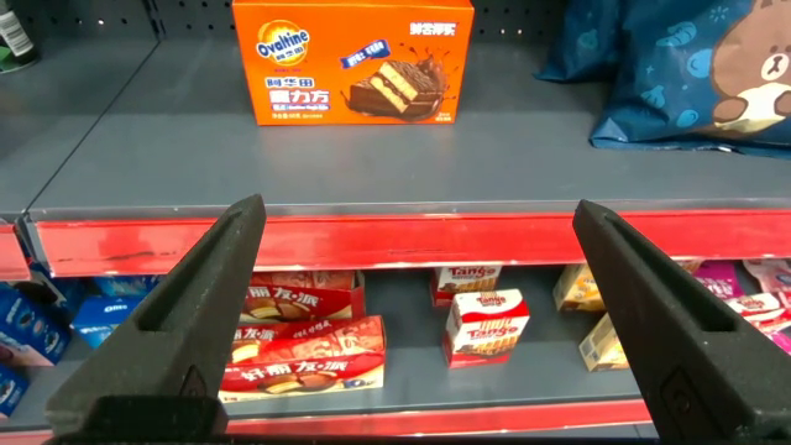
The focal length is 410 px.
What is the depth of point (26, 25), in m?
0.429
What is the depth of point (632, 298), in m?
0.095
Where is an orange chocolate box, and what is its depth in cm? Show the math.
Location: (352, 62)
Opposite edges: (244, 62), (465, 62)
Size in the image = 465 - 244 = 221 px
Physical size ≈ 16.4 cm
Distance from the camera = focal length × physical size / size in the image = 410 × 16.4 / 221 = 30.4 cm
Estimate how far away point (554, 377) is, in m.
0.616
